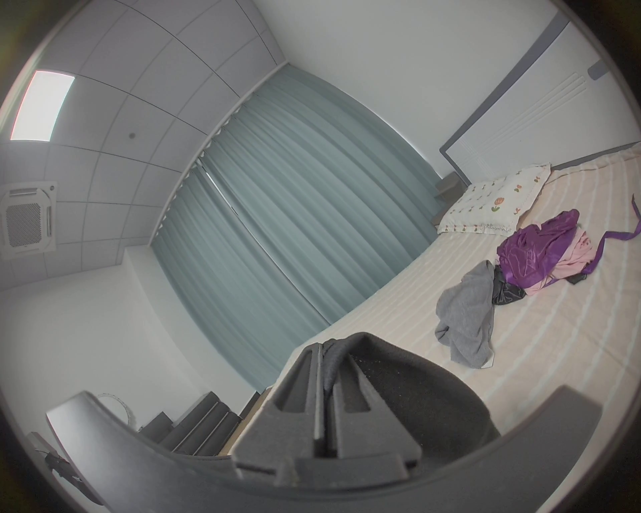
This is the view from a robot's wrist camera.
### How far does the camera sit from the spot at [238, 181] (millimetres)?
around 1659 mm

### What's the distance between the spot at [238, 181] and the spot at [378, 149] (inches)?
around 56.7 in

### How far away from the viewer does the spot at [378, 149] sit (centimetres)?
around 136.4 cm

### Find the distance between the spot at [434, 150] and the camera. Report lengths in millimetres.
around 1081 mm

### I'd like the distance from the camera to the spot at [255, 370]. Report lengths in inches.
around 75.5 in

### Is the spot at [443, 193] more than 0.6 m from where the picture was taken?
yep

